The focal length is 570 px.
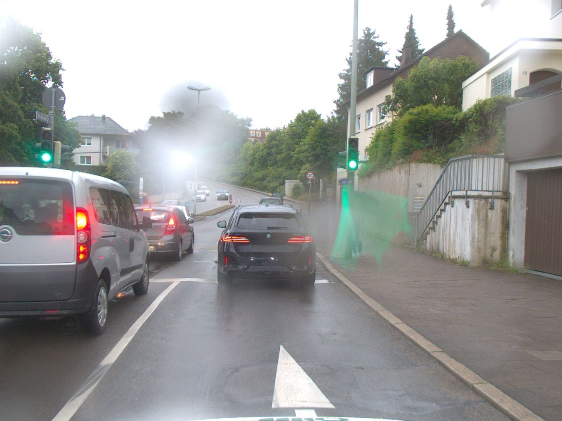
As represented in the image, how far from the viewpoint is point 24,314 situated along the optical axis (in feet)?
19.0

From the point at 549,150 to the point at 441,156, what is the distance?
302 inches

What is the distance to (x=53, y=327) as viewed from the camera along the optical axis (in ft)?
19.1

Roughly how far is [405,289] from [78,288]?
5.99m

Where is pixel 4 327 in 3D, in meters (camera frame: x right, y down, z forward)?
(-2.82, 1.14, 5.75)

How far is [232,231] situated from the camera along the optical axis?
32.0ft

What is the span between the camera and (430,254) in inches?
649

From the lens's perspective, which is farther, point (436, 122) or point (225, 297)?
point (436, 122)

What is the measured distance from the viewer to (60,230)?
19.4 ft

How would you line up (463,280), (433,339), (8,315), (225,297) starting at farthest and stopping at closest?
(463,280), (225,297), (433,339), (8,315)

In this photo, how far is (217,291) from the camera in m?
9.65

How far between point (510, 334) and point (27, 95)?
193ft

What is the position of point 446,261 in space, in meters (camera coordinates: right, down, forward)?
(4.19, 1.24, 14.43)

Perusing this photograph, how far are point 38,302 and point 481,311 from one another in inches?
228

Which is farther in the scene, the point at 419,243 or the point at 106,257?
the point at 419,243

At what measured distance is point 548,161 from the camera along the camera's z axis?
11.9 m

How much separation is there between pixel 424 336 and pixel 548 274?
21.8 feet

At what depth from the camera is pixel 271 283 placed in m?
9.67

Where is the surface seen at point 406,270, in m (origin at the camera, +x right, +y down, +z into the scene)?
(2.84, 1.29, 12.81)

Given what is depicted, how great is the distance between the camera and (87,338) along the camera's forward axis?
595 cm

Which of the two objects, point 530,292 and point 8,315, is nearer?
point 8,315

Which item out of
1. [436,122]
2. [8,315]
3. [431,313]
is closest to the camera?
[8,315]

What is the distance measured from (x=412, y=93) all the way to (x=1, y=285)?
2035 cm
